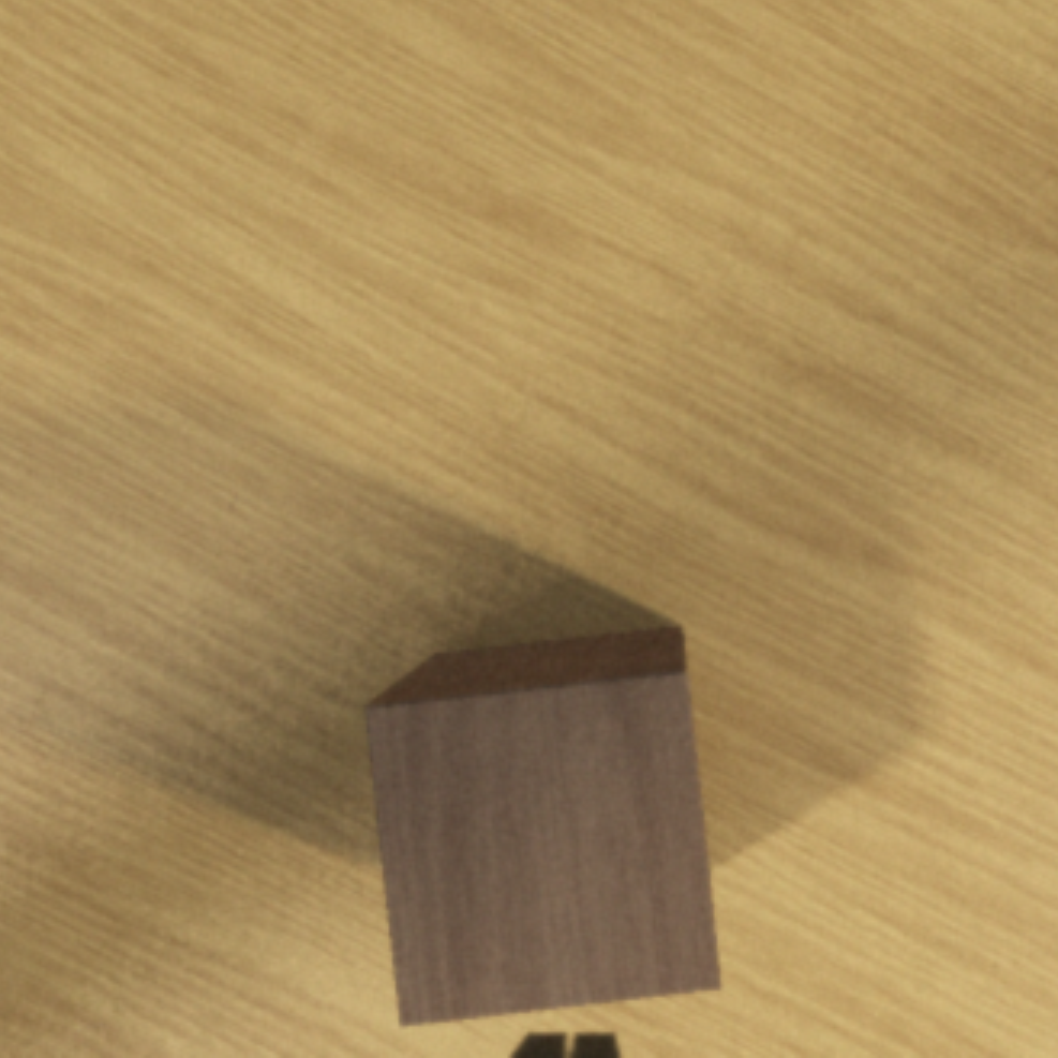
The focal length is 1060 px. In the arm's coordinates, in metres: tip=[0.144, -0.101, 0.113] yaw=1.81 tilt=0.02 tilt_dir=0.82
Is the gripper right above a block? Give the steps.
Block: at (541, 828)
Where the gripper would land: (610, 824)
Offset right in the picture ~ -0.010 m
Offset up in the picture ~ -0.001 m
Picture right, in the arm's axes = (cos(yaw), sin(yaw)) = (cos(1.81), sin(1.81)) = (-0.237, 0.972)
Picture up, in the arm's axes = (-sin(yaw), cos(yaw)) = (-0.972, -0.237)
Move = offset right * picture right + offset up * picture up = -0.010 * (-0.237, 0.972) + (-0.001) * (-0.972, -0.237) = (0.003, -0.009) m
Goal = tip + move = (0.144, -0.101) + (0.003, -0.009) = (0.147, -0.110) m
Length of the move = sqrt(0.003**2 + (-0.009)**2) = 0.009 m
Lined up (within 0.02 m)? 0.009 < 0.02, so yes
